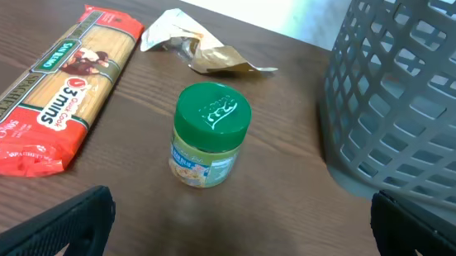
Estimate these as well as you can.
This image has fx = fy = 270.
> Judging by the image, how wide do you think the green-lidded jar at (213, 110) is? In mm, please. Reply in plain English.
It measures about 58 millimeters.
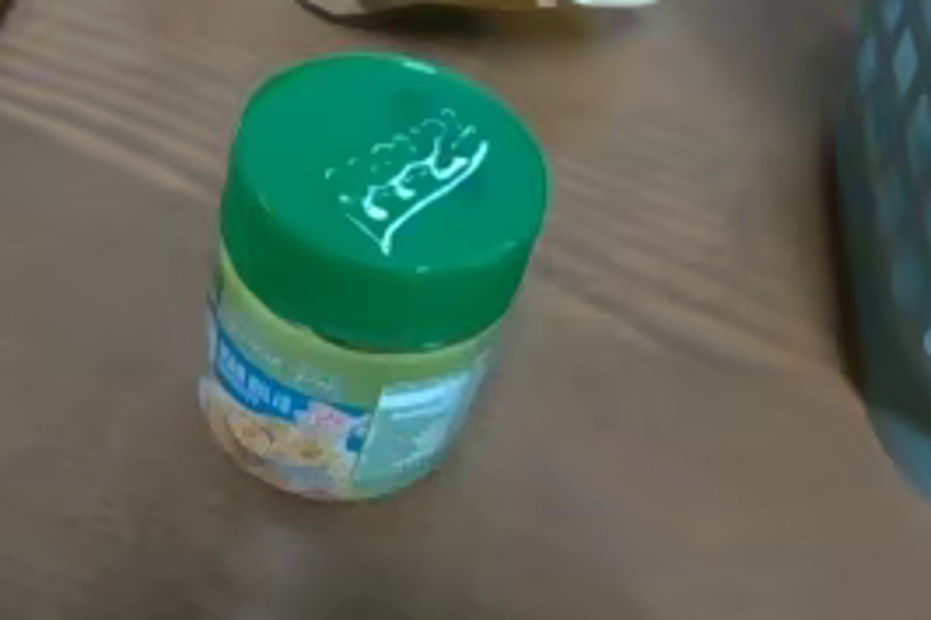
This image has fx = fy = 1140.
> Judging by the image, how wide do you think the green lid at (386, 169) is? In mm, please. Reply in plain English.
It measures about 61 millimeters.
